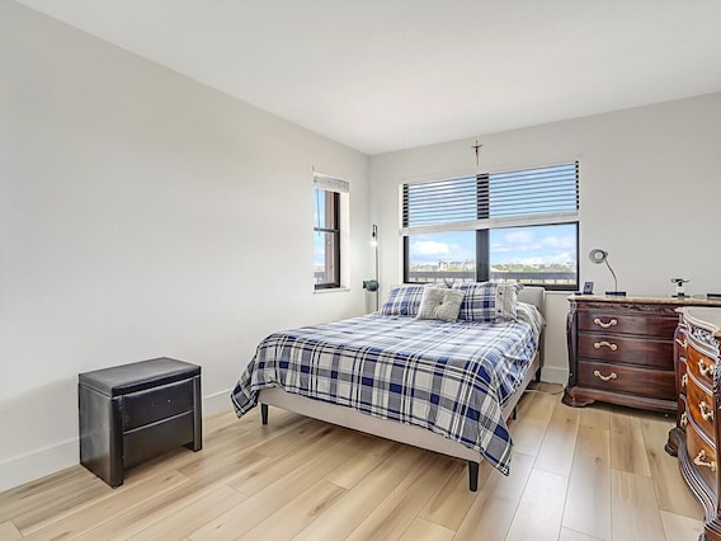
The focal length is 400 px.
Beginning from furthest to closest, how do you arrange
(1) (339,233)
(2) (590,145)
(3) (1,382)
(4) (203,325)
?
(1) (339,233), (2) (590,145), (4) (203,325), (3) (1,382)

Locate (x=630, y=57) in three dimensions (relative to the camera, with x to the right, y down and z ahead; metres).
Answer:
(1.80, -1.42, 2.73)

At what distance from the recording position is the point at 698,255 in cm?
342

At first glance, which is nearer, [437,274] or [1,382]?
[1,382]

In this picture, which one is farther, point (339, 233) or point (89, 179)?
point (339, 233)

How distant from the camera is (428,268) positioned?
485 cm

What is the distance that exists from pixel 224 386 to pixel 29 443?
131cm

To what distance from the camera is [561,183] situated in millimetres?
4029

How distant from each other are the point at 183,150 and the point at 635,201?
12.6 ft

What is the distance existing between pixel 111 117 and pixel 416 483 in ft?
9.35

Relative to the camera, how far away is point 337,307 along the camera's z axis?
458 centimetres

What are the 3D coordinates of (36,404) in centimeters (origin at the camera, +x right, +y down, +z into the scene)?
(-179, 74, 216)

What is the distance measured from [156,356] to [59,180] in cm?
126

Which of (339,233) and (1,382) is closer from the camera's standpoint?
(1,382)

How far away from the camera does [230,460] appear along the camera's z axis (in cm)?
238

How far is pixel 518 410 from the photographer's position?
3.24 m

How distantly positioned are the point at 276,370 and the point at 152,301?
981 mm

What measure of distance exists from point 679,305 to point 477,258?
6.07 feet

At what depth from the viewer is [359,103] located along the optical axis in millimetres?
3450

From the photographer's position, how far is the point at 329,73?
2.88m

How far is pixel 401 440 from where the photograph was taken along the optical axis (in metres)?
2.28

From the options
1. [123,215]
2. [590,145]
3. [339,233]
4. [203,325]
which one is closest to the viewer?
[123,215]

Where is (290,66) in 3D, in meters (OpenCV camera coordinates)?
(-0.49, -1.42, 2.79)
